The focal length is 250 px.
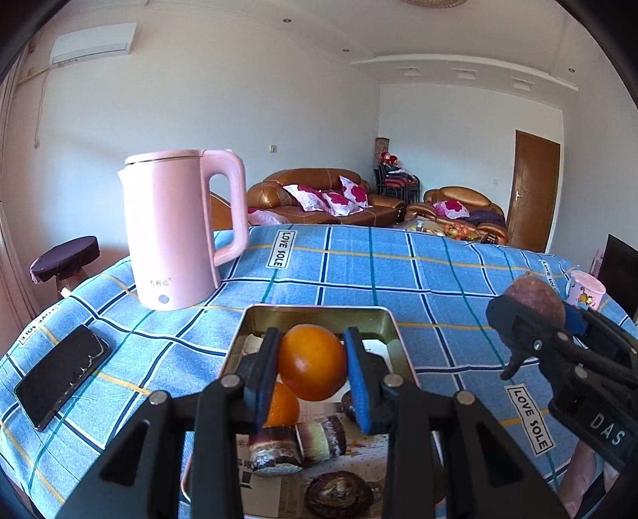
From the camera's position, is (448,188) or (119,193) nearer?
(119,193)

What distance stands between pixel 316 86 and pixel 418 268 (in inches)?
133.13

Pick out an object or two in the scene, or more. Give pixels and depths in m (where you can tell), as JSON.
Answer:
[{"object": "dark brown round fruit", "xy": [339, 495]}, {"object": "open metal tin", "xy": [315, 310], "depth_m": 0.248}, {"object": "pink cup", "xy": [584, 290]}, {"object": "stool", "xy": [66, 258]}, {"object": "pink kettle", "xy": [176, 232], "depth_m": 0.278}, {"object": "black phone", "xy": [60, 375]}]

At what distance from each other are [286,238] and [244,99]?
2464 millimetres

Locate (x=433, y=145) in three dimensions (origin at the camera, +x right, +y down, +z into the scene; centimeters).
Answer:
(212.2, -222.1, 347.1)

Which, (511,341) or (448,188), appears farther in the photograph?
(448,188)

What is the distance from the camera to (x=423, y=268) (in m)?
0.390

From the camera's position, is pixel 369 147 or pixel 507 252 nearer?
pixel 507 252

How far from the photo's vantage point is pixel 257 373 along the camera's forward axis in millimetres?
81

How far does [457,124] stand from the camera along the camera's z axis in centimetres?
304.8

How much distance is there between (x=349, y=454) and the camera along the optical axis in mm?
144

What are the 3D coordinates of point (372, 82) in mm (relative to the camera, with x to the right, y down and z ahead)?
(1123, -3558, 3423)

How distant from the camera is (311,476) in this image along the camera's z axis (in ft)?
0.416

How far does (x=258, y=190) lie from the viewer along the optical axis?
2388 mm

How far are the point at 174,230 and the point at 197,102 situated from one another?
2270 millimetres

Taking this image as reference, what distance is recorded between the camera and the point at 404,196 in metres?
3.613

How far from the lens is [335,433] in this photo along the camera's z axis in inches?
5.25

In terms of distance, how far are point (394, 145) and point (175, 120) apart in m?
3.750
